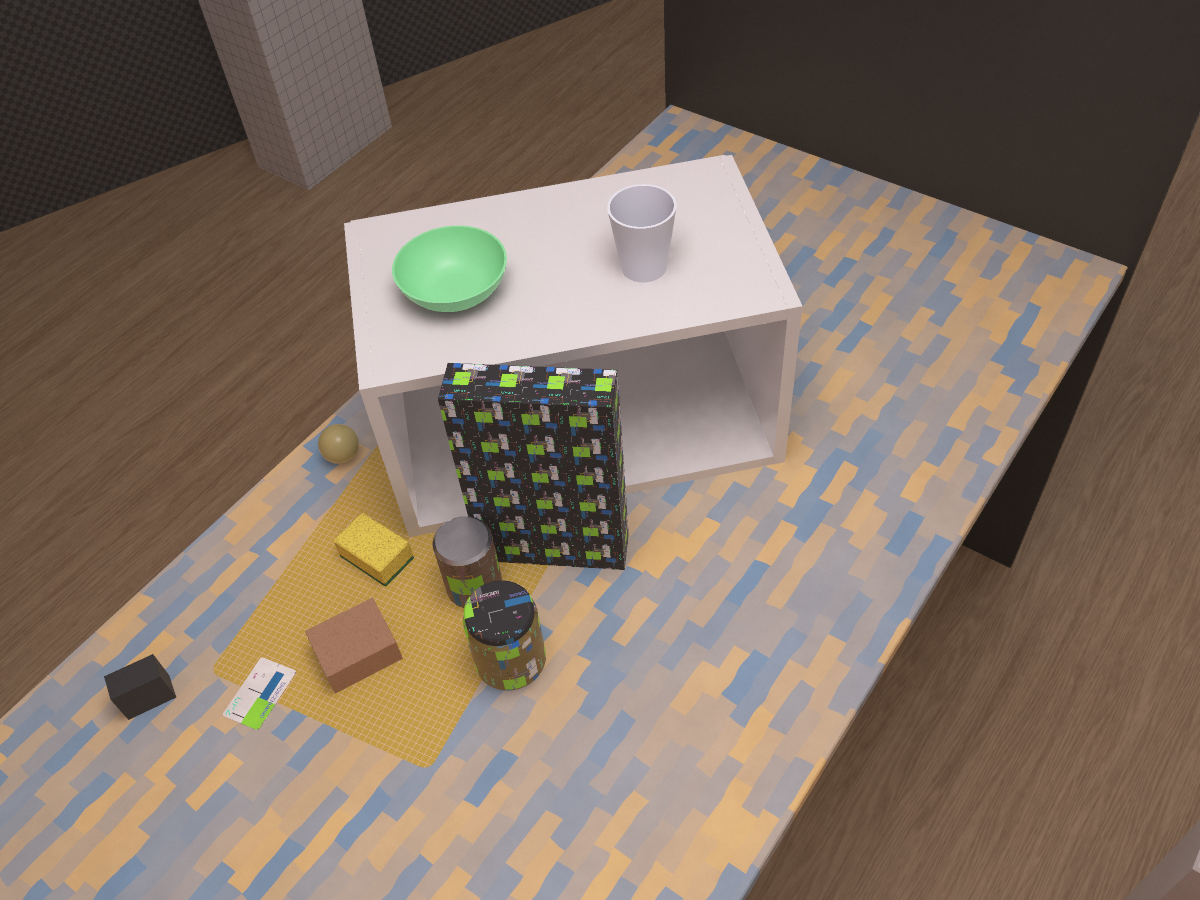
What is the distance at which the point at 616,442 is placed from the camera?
1.28m

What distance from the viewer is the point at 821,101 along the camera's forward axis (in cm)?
190.4

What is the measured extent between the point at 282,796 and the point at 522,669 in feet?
1.03

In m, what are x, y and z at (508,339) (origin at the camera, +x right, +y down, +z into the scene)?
(-0.109, -0.131, 1.324)

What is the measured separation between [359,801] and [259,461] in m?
1.61

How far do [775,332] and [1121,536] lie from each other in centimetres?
145.4

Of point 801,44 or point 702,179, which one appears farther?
point 801,44

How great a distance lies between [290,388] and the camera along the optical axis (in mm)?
2903

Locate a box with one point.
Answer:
(540, 460)

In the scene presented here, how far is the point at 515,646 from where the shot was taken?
128.6 cm

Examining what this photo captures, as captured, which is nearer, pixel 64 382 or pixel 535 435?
pixel 535 435

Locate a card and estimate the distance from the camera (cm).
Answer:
(259,693), 138.2 cm

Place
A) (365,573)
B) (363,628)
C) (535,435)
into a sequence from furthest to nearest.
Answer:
1. (365,573)
2. (363,628)
3. (535,435)

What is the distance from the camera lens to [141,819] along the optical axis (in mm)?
1290

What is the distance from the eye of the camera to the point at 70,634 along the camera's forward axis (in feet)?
8.11

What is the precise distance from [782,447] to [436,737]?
1.970 ft

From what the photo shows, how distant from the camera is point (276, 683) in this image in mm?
1389

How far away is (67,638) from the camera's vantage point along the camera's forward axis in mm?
2465

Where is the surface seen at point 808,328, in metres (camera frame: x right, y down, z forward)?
(0.322, -0.188, 1.723)
